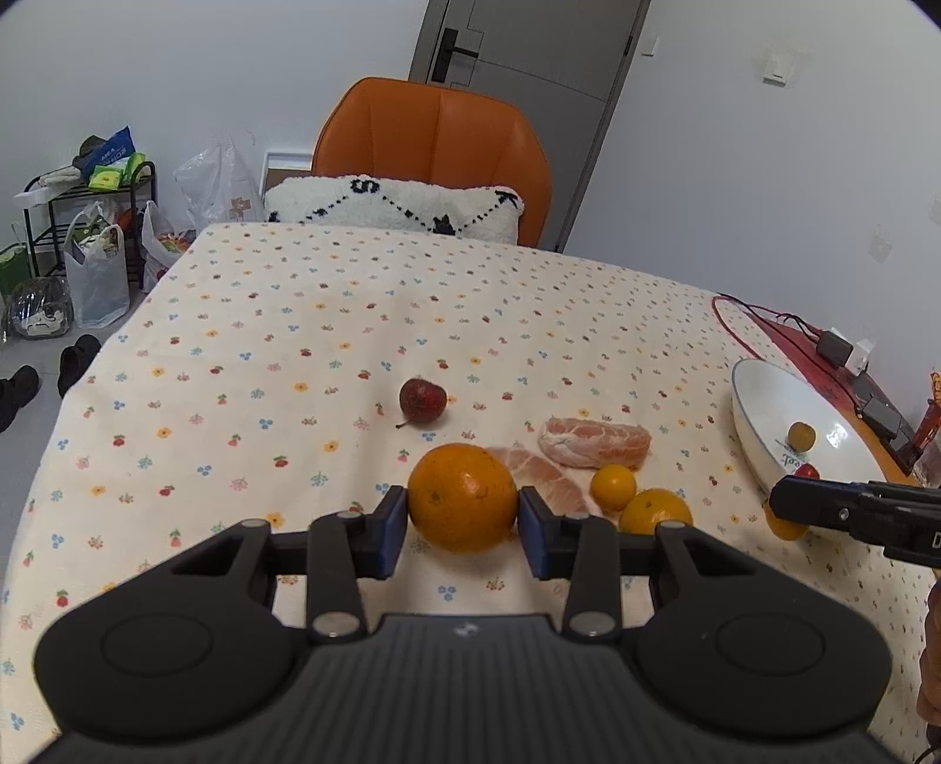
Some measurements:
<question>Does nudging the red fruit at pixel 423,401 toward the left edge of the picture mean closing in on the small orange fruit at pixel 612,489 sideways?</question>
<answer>No.</answer>
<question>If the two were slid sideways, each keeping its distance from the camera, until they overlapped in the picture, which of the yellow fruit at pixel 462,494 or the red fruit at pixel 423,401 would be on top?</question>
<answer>The yellow fruit.</answer>
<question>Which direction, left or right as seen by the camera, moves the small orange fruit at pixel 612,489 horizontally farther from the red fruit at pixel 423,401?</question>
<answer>Right.</answer>
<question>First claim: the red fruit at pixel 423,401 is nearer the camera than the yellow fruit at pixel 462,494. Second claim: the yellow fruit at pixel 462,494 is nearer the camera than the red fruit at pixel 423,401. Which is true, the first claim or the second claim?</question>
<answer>The second claim.</answer>
